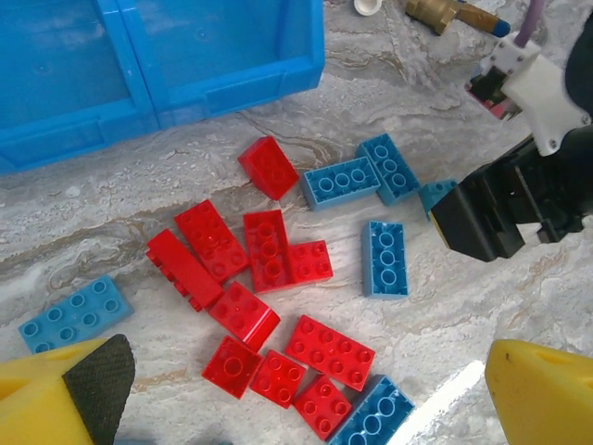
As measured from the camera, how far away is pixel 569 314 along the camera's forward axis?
1.111ft

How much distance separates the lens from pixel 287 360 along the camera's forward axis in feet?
0.892

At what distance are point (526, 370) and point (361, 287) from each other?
0.785 ft

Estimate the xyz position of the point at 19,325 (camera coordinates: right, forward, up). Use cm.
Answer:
(-20.3, 26.0, -7.4)

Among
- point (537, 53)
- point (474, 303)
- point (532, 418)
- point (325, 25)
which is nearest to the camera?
point (532, 418)

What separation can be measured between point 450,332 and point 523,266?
0.106 meters

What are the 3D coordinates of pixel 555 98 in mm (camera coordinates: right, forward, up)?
(159, 225, 78)

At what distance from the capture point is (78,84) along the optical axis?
0.331 metres

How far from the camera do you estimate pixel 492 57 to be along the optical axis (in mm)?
237

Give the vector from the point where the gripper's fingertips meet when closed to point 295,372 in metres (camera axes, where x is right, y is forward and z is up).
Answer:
(-0.006, 0.177, -0.076)

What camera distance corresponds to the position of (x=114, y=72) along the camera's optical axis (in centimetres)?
34.2

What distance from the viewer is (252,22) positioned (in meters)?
0.392

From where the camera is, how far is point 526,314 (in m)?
0.331

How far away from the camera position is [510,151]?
0.246 meters

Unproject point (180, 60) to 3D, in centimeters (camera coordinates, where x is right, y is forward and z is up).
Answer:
(-12.0, 36.0, 16.2)

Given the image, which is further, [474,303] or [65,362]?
[474,303]

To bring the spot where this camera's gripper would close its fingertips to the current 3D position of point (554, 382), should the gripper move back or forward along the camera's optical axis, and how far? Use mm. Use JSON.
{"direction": "back", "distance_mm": 25}

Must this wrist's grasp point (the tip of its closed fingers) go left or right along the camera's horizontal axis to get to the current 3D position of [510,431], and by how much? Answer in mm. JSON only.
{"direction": "right", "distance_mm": 47}

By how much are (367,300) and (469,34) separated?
371mm

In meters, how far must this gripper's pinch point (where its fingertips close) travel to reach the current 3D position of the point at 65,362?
0.054

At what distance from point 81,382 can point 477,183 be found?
24.7 cm

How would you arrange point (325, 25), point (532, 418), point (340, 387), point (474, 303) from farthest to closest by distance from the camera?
point (325, 25), point (474, 303), point (340, 387), point (532, 418)

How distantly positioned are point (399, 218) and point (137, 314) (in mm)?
241

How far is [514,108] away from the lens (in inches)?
9.55

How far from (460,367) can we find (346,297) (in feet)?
0.372

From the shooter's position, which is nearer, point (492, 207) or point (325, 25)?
point (492, 207)
